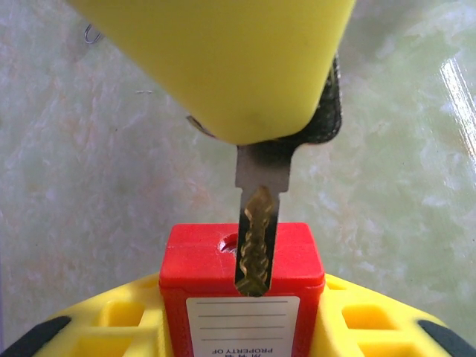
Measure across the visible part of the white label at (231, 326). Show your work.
True size: about 2.6 cm
Edge pixels: (190, 326), (294, 326)
Size in the image = 294 - 190 = 104 px
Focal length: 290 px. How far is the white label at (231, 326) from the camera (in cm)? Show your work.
Depth = focal length * true size / size in the image = 290 * 2.6 / 104 = 7.2 cm
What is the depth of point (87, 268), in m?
0.393
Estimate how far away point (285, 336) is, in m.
0.073
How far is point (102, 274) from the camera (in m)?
0.384
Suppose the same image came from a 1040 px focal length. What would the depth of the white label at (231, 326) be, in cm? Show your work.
Depth = focal length * true size / size in the image = 1040 * 2.6 / 104 = 26.0 cm
